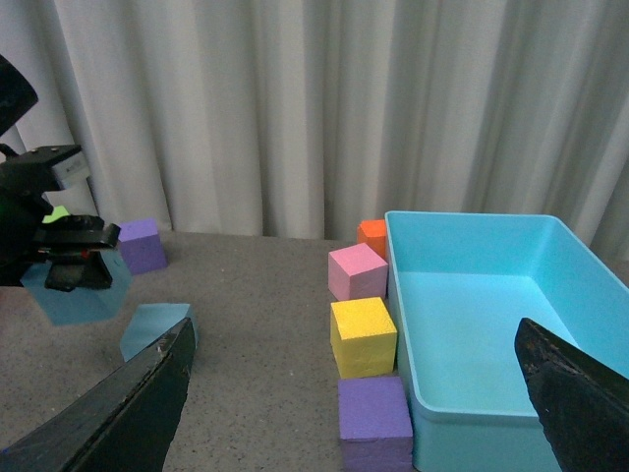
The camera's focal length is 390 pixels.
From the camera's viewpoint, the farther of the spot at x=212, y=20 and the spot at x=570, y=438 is the spot at x=212, y=20.
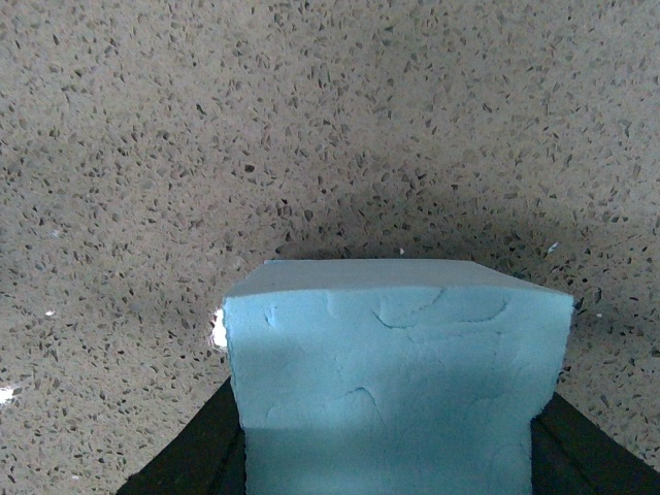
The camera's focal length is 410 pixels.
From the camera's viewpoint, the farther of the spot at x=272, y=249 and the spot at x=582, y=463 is the spot at x=272, y=249.
